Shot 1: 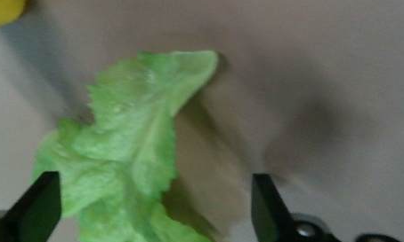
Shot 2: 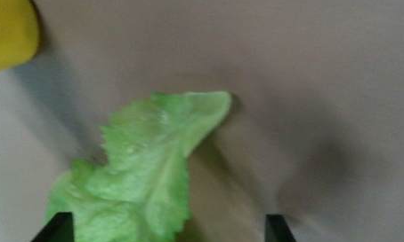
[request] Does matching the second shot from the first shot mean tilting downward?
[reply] no
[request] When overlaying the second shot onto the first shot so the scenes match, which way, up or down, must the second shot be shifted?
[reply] up
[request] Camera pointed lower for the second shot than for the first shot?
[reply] no
